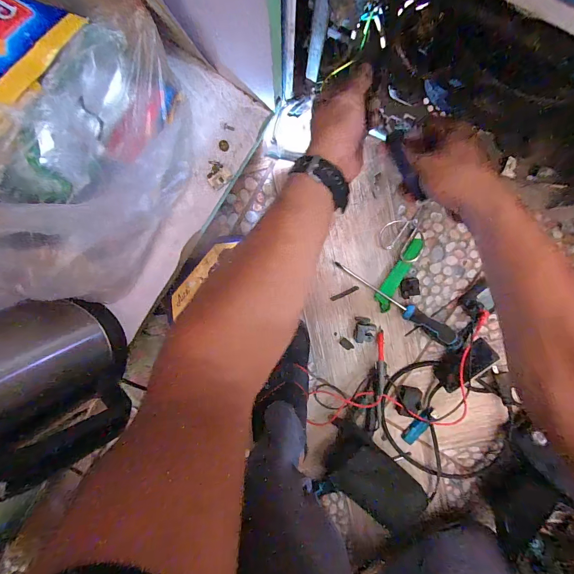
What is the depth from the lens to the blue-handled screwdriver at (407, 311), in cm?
55.3
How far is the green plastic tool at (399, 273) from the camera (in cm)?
55.3
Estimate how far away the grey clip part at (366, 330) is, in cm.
56.5
